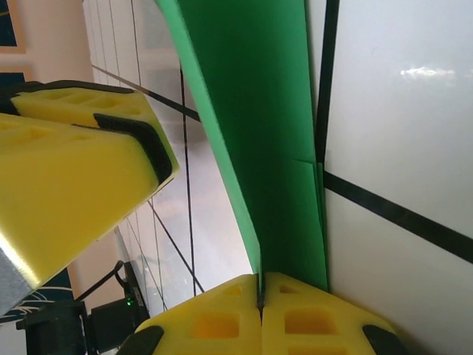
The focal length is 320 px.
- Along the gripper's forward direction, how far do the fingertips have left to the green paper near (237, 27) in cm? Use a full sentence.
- To be level with the green paper near (237, 27), the gripper must still advance 2.0 cm.
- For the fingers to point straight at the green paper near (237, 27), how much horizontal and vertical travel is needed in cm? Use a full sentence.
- The planar move that aligns the end effector with the green paper near (237, 27) is 0.6 cm left and 7.0 cm up.
